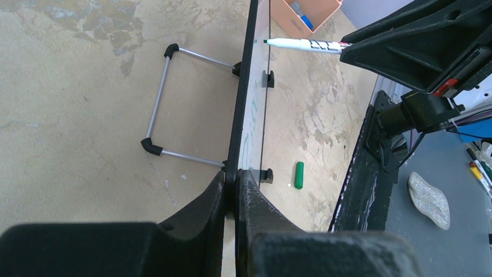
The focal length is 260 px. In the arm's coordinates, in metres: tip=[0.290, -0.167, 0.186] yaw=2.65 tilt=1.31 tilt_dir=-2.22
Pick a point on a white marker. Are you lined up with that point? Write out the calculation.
White marker: at (304, 45)
Going straight down, the gripper lands at: (161, 214)
Gap right in the picture ≈ 0.063 m
Gap up in the picture ≈ 0.126 m
Picture right, in the arm's axes = (cos(yaw), sin(yaw)) = (cos(2.65), sin(2.65)) = (-0.882, 0.472)
Picture up, in the arm's axes = (-sin(yaw), cos(yaw)) = (-0.472, -0.882)
Move = gap right × picture right + gap up × picture up = 0.063 × (-0.882, 0.472) + 0.126 × (-0.472, -0.882) = (-0.115, -0.081) m
New position = tip + move = (0.290, -0.167) + (-0.115, -0.081) = (0.175, -0.248) m
Length of the move = √((-0.115)² + (-0.081)²) = 0.141 m
Lined up (within 0.02 m)? 0.141 ≥ 0.02, so no
